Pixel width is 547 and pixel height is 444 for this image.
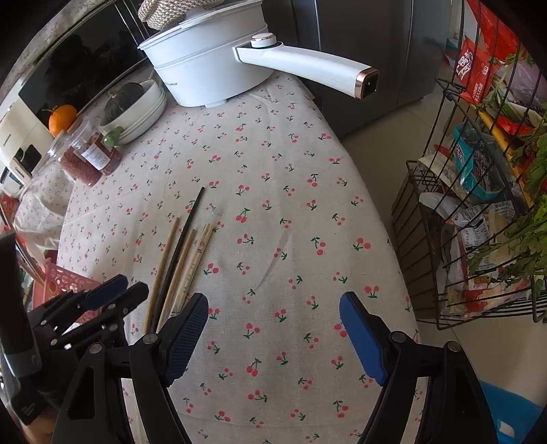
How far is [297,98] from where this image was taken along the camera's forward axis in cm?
28.7

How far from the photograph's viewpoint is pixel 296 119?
268 mm

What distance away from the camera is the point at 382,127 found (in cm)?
61.4

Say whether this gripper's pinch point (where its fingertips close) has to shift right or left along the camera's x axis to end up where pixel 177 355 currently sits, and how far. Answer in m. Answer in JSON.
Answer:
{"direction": "left", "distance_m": 0.041}

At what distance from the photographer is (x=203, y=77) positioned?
25.0 cm

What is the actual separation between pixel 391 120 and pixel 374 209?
69.5 cm

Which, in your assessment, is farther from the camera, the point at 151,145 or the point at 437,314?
the point at 151,145

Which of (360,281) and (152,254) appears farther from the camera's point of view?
(152,254)

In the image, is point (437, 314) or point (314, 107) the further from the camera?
point (314, 107)

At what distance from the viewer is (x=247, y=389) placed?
0.156 m

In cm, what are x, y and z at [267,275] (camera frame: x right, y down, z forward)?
(-0.7, 3.3, 19.6)

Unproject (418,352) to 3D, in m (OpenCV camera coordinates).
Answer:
(0.056, 0.044, 0.060)

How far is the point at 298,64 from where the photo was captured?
0.177 m

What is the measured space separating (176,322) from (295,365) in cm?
12.1

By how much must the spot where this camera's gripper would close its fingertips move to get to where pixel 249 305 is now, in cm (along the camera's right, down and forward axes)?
(-2.5, 2.4, 5.9)

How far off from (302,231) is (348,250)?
0.049 metres

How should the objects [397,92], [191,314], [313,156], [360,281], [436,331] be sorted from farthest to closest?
[397,92] → [436,331] → [313,156] → [360,281] → [191,314]

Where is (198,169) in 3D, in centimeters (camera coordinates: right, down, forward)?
(-10.5, -9.8, 26.6)

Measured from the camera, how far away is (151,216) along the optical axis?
25.3 cm

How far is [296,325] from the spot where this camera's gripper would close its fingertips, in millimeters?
61

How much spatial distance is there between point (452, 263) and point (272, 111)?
346mm

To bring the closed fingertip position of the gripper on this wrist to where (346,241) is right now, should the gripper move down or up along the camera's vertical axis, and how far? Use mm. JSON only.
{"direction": "up", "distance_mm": 35}

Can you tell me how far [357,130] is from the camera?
0.617m

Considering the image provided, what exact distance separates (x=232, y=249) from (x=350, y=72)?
0.720ft

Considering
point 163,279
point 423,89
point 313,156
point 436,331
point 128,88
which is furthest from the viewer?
point 423,89

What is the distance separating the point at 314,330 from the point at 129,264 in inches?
9.47

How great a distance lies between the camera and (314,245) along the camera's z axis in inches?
7.78
